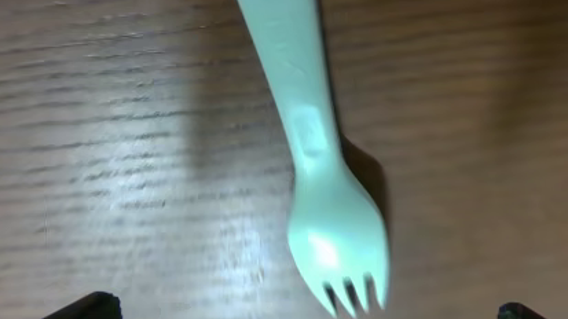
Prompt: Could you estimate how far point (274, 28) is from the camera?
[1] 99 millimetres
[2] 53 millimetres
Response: 1

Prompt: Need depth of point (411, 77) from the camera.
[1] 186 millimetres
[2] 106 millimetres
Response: 2

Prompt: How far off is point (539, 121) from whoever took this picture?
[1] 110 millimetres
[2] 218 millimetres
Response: 1

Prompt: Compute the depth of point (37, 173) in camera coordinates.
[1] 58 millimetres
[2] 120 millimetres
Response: 2

